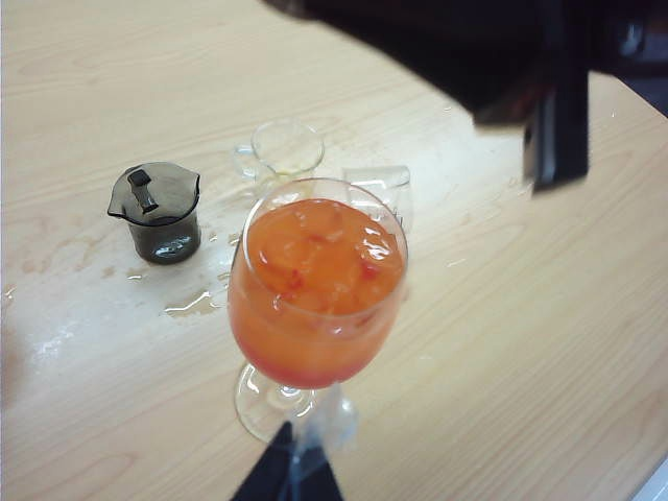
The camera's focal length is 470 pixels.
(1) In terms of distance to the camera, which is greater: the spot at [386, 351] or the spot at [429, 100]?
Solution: spot at [429, 100]
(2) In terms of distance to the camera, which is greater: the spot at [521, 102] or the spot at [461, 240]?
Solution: spot at [461, 240]
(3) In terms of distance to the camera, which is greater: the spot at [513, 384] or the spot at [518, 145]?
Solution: spot at [518, 145]
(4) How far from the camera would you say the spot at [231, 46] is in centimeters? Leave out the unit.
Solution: 54.3
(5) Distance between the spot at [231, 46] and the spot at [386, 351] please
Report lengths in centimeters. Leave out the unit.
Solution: 39.0
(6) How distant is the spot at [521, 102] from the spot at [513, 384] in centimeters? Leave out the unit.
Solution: 29.5
